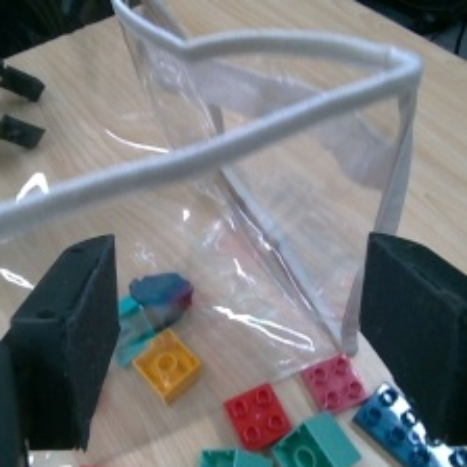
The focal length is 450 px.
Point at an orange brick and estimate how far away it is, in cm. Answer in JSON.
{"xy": [165, 363], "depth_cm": 28.6}
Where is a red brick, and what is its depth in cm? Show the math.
Pixel: (257, 415)
Opposite edges: (246, 393), (271, 443)
Apparent size = √((271 - 246)² + (443 - 393)²) = 56 px
True size ≈ 3.1 cm
Distance = focal length · true size / apparent size = 450 · 3.1 / 56 = 24.9 cm
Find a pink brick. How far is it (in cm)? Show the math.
Pixel: (332, 382)
Opposite edges: (310, 397), (355, 374)
Apparent size = √((355 - 310)² + (397 - 374)²) = 51 px
True size ≈ 3.2 cm
Distance = focal length · true size / apparent size = 450 · 3.2 / 51 = 28.2 cm
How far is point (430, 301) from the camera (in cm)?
7.5
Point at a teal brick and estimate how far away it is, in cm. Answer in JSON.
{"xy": [313, 453], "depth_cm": 25.1}
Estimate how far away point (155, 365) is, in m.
0.28
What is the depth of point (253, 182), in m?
0.40
